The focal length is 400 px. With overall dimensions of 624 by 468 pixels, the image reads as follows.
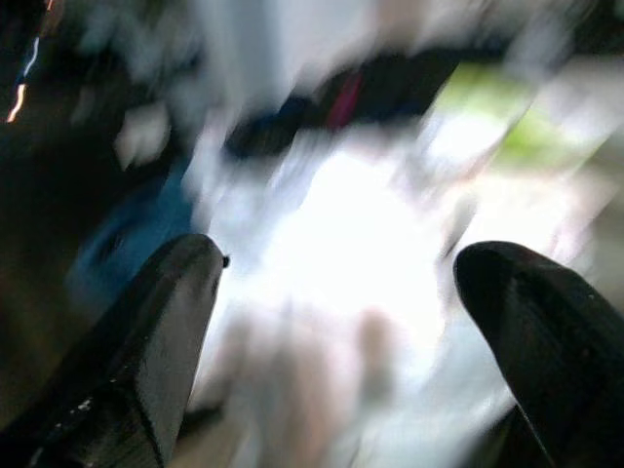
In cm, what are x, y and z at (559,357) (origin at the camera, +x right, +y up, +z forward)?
(4.4, -2.3, 6.8)

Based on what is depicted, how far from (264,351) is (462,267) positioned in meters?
0.180

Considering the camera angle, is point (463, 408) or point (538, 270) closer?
point (538, 270)

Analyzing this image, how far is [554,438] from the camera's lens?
2.80 inches

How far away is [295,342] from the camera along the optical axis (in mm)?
250

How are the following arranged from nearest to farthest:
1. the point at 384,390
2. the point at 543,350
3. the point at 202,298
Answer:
the point at 543,350
the point at 202,298
the point at 384,390

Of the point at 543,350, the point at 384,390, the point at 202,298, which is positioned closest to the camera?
the point at 543,350

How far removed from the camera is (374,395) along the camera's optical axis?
0.247 m

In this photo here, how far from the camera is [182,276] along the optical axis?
8.0 centimetres

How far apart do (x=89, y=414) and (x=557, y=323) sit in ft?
0.247

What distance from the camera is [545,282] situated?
7.3 cm

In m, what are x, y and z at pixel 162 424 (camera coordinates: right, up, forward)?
(-0.026, -0.036, 0.070)

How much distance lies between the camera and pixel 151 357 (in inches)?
2.57

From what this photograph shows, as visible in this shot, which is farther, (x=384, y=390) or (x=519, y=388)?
(x=384, y=390)

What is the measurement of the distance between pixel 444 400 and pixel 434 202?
13.8cm

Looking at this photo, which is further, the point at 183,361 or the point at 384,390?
the point at 384,390

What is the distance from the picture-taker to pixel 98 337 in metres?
0.065

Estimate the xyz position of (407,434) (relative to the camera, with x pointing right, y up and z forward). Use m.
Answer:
(0.069, -0.146, 0.275)

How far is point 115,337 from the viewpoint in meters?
0.064

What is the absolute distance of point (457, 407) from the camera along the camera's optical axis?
28.6cm

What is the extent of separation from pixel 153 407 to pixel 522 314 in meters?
0.071

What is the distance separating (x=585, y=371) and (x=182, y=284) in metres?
0.073

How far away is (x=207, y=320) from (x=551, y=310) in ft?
0.241
